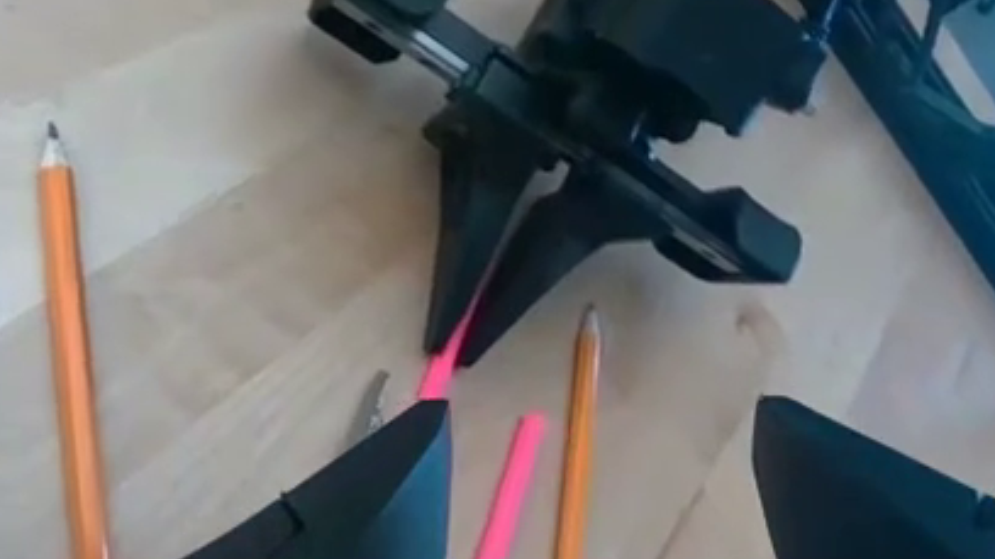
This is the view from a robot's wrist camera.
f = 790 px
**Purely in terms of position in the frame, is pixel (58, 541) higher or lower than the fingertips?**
lower

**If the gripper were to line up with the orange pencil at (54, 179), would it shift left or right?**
left

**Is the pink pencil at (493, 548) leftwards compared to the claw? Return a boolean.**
true

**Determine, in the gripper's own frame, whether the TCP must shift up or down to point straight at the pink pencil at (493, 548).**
down

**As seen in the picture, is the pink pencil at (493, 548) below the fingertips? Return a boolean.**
true

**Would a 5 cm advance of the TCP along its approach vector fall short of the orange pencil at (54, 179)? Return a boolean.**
true

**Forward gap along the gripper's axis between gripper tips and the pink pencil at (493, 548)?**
0.11 m

